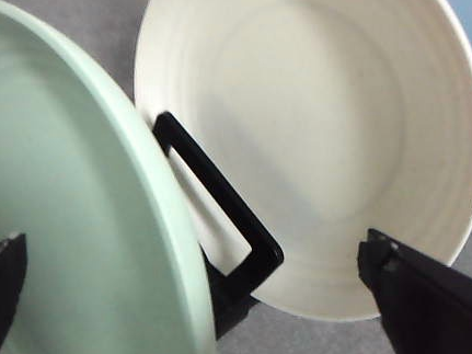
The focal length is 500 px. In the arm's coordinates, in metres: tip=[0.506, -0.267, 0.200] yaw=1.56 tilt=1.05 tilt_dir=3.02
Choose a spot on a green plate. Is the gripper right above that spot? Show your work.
Green plate: at (24, 202)
Going straight down, the gripper lands at: (195, 250)
Error right in the picture ≈ -0.062 m
Error up in the picture ≈ 0.052 m
Picture right, in the arm's axes = (cos(yaw), sin(yaw)) = (cos(1.56), sin(1.56)) = (0.011, 1.000)
Picture up, in the arm's axes = (-sin(yaw), cos(yaw)) = (-1.000, 0.011)
Move = error right × picture right + error up × picture up = -0.062 × (0.011, 1.000) + 0.052 × (-1.000, 0.011) = (-0.053, -0.061) m
Goal = tip + move = (0.506, -0.267) + (-0.053, -0.061) = (0.453, -0.328) m
Length of the move = √((-0.053)² + (-0.061)²) = 0.081 m
Lined up (within 0.02 m)? 0.081 ≥ 0.02, so no
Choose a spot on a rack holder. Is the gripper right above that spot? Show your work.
Rack holder: at (222, 202)
Going straight down, the gripper lands at: (195, 250)
Error right in the picture ≈ 0.035 m
Error up in the picture ≈ 0.087 m
Picture right, in the arm's axes = (cos(yaw), sin(yaw)) = (cos(1.56), sin(1.56)) = (0.011, 1.000)
Picture up, in the arm's axes = (-sin(yaw), cos(yaw)) = (-1.000, 0.011)
Move = error right × picture right + error up × picture up = 0.035 × (0.011, 1.000) + 0.087 × (-1.000, 0.011) = (-0.087, 0.036) m
Goal = tip + move = (0.506, -0.267) + (-0.087, 0.036) = (0.419, -0.231) m
Length of the move = √((-0.087)² + 0.036²) = 0.094 m
Lined up (within 0.02 m)? 0.094 ≥ 0.02, so no
